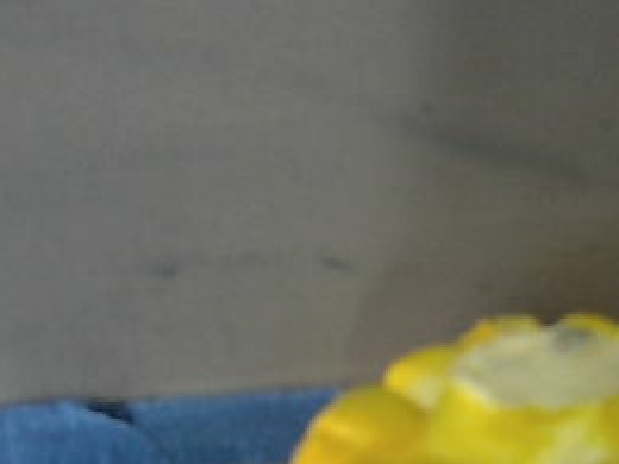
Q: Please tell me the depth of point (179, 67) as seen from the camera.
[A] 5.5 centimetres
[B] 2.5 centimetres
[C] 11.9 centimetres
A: C
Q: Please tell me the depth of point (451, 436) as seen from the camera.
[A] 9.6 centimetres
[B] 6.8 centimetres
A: A
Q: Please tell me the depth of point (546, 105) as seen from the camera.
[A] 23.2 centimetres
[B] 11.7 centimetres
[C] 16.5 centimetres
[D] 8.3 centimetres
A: B
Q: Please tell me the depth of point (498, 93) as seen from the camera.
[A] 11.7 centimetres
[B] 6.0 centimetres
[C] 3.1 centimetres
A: A
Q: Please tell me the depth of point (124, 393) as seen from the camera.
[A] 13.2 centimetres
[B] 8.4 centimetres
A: A
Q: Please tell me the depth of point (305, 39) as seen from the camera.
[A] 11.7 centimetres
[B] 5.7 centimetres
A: A
